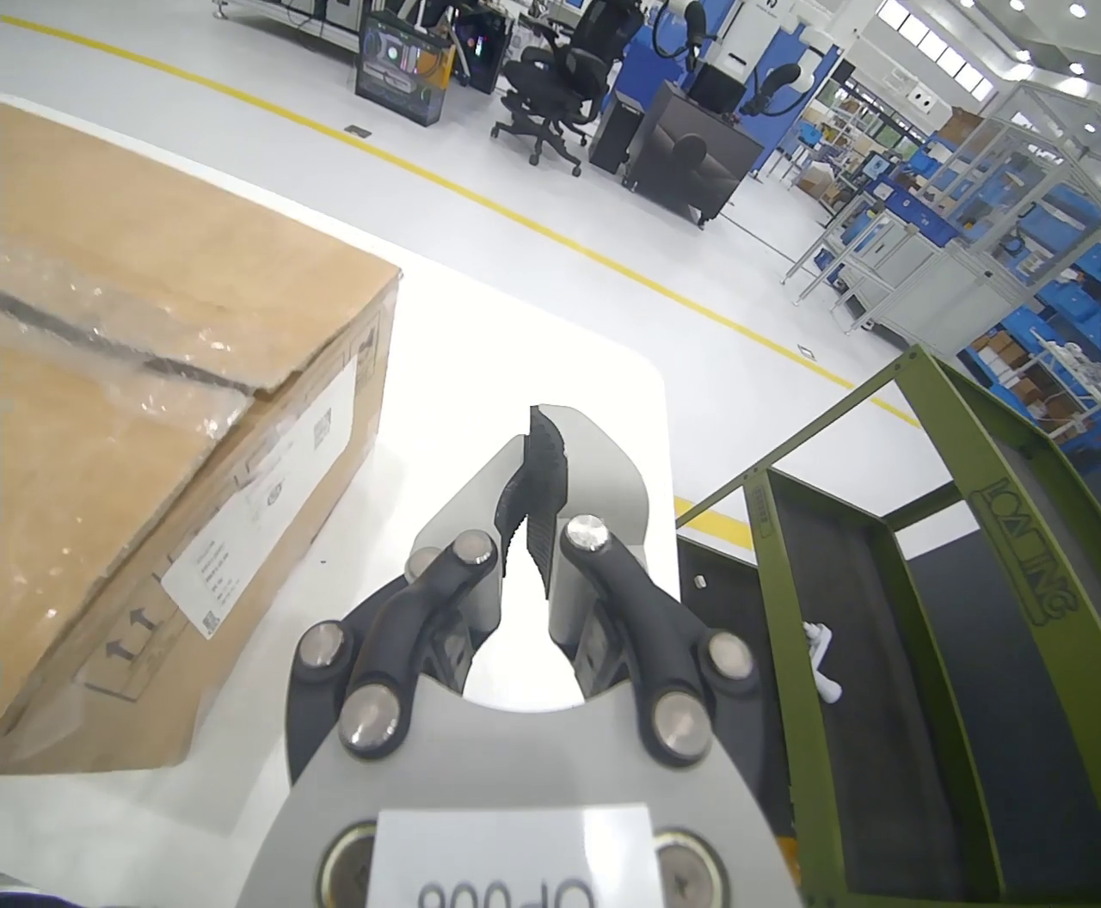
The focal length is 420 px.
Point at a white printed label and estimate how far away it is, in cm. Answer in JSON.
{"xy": [208, 578], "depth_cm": 15.6}
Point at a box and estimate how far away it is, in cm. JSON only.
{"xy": [193, 348], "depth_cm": 15.4}
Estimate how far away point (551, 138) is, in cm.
262.9
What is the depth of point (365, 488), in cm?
32.6
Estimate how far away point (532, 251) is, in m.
1.923
